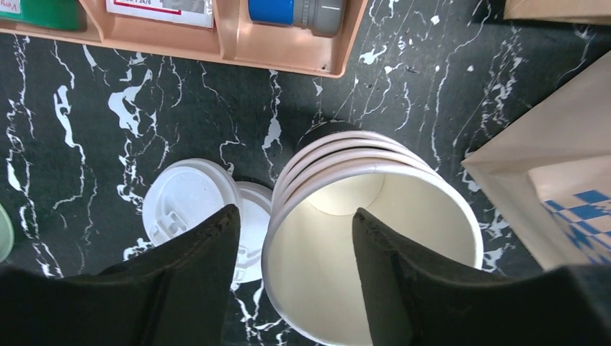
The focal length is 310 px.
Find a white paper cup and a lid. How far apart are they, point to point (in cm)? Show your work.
White paper cup: pixel (308, 261), depth: about 16.6 cm
Lid: pixel (255, 210), depth: about 26.1 cm
Offset across the image: about 4.5 cm
Depth offset = 26.1 - 16.6 = 9.5 cm
Total distance = sqrt(offset across the image^2 + depth offset^2) = sqrt(4.5^2 + 9.5^2) = 10.5 cm
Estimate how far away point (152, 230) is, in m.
0.261
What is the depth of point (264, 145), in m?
0.272
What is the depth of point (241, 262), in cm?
27.1
